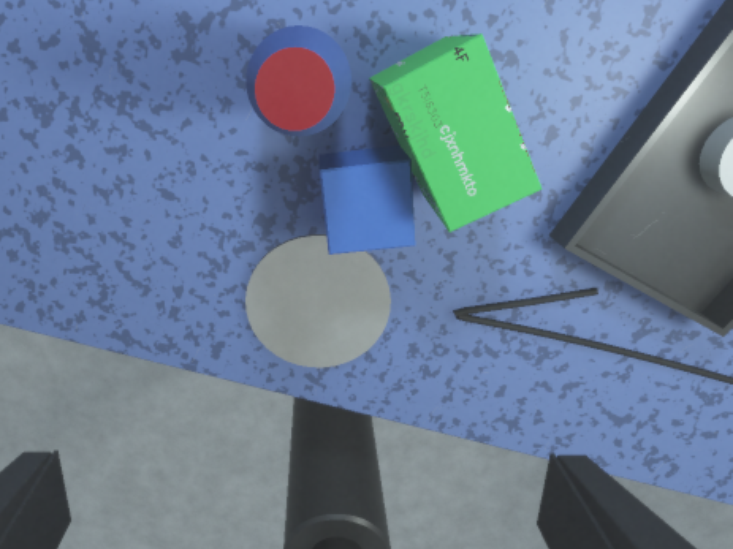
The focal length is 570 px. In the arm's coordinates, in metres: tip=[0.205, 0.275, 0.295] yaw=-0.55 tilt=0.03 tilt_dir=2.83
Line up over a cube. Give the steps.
Cube: at (368, 200)
Going straight down, the gripper lands at: (313, 158)
Error right in the image ≈ 0.031 m
Error up in the image ≈ -0.015 m
Image right, in the arm's axes = (cos(yaw), sin(yaw)) = (cos(-0.55), sin(-0.55)) = (0.853, -0.523)
Image up, in the arm's axes = (-sin(yaw), cos(yaw)) = (0.523, 0.853)
Move = error right × image right + error up × image up = 0.031 × (0.853, -0.523) + (-0.015) × (0.523, 0.853) = (0.019, -0.029) m
Goal = tip + move = (0.205, 0.275) + (0.019, -0.029) = (0.224, 0.246) m
Distance to move = √(0.019² + (-0.029)²) = 0.035 m
Lined up before the move (within 0.02 m)? 0.035 ≥ 0.02, so no
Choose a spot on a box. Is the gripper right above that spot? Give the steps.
Box: at (456, 128)
Going straight down, the gripper lands at: (313, 158)
Error right in the image ≈ 0.070 m
Error up in the image ≈ 0.029 m
Image right, in the arm's axes = (cos(yaw), sin(yaw)) = (cos(-0.55), sin(-0.55)) = (0.853, -0.523)
Image up, in the arm's axes = (-sin(yaw), cos(yaw)) = (0.523, 0.853)
Move = error right × image right + error up × image up = 0.070 × (0.853, -0.523) + 0.029 × (0.523, 0.853) = (0.075, -0.012) m
Goal = tip + move = (0.205, 0.275) + (0.075, -0.012) = (0.280, 0.263) m
Distance to move = √(0.075² + (-0.012)²) = 0.076 m
Lined up (within 0.02 m)? 0.076 ≥ 0.02, so no
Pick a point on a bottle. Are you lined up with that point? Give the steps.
Bottle: at (298, 81)
Going straight down, the gripper lands at: (313, 158)
Error right in the image ≈ -0.006 m
Error up in the image ≈ 0.055 m
Image right, in the arm's axes = (cos(yaw), sin(yaw)) = (cos(-0.55), sin(-0.55)) = (0.853, -0.523)
Image up, in the arm's axes = (-sin(yaw), cos(yaw)) = (0.523, 0.853)
Move = error right × image right + error up × image up = -0.006 × (0.853, -0.523) + 0.055 × (0.523, 0.853) = (0.024, 0.050) m
Goal = tip + move = (0.205, 0.275) + (0.024, 0.050) = (0.229, 0.325) m
Distance to move = √(0.024² + 0.050²) = 0.055 m
Lined up (within 0.02 m)? 0.055 ≥ 0.02, so no
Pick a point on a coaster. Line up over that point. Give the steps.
Coaster: at (317, 302)
Going straight down, the gripper lands at: (313, 158)
Error right in the image ≈ 0.003 m
Error up in the image ≈ -0.101 m
Image right, in the arm's axes = (cos(yaw), sin(yaw)) = (cos(-0.55), sin(-0.55)) = (0.853, -0.523)
Image up, in the arm's axes = (-sin(yaw), cos(yaw)) = (0.523, 0.853)
Move = error right × image right + error up × image up = 0.003 × (0.853, -0.523) + (-0.101) × (0.523, 0.853) = (-0.050, -0.088) m
Goal = tip + move = (0.205, 0.275) + (-0.050, -0.088) = (0.155, 0.187) m
Distance to move = √((-0.050)² + (-0.088)²) = 0.101 m
Lined up before the move (within 0.02 m)? 0.101 ≥ 0.02, so no
